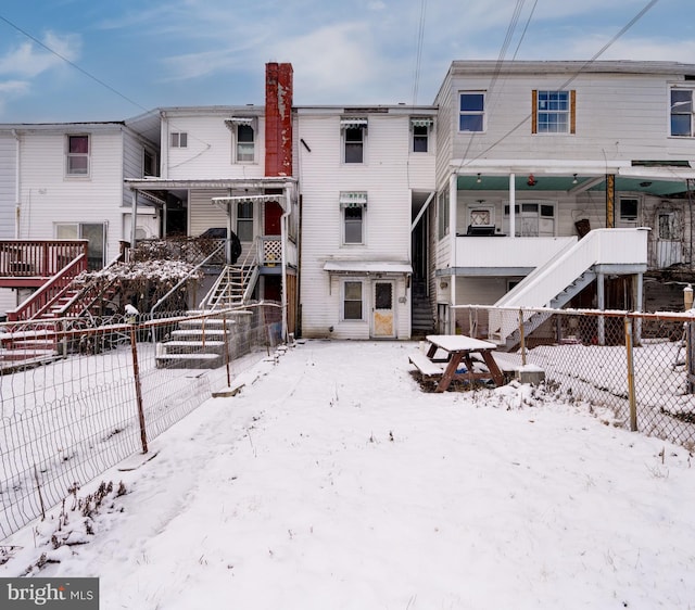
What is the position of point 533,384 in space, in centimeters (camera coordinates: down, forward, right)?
(137, 682, 320)

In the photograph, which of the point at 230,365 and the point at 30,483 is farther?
the point at 230,365

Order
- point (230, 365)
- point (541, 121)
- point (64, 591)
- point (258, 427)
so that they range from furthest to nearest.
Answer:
1. point (541, 121)
2. point (230, 365)
3. point (258, 427)
4. point (64, 591)

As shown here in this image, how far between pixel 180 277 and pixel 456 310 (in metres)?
9.69

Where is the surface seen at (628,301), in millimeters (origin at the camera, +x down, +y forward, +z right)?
(-139, 14547, 10286)

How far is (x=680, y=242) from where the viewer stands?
14562 millimetres

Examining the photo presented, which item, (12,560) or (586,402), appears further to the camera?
(586,402)

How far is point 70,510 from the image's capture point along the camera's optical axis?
3381 millimetres

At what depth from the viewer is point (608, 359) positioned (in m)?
9.42

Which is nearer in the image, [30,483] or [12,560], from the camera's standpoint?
[12,560]

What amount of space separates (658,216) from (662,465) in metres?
16.3

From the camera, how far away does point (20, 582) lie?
254 cm

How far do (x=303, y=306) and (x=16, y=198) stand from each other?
12213 millimetres

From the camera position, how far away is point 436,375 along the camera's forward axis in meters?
7.24

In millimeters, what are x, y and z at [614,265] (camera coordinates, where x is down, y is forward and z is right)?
(-1203, 12047, 8090)

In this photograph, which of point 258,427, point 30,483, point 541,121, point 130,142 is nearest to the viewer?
point 30,483

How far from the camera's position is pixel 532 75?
13.8 meters

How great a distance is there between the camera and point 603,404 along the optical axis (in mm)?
5812

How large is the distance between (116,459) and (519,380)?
6115 mm

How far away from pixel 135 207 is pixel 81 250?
2217 mm

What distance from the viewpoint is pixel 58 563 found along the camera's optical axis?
272 centimetres

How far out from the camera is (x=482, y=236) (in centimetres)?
1402

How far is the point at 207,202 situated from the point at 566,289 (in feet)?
44.4
